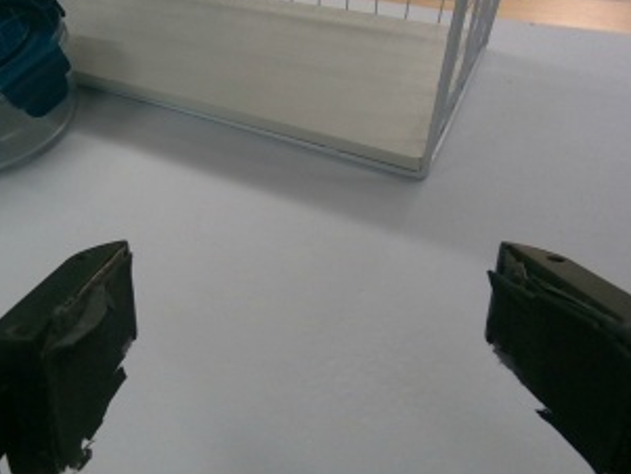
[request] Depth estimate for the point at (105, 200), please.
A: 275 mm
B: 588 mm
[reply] A: 275 mm
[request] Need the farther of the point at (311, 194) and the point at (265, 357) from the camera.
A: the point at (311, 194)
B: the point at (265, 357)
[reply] A: the point at (311, 194)
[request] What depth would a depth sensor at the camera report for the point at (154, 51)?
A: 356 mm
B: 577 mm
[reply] A: 356 mm
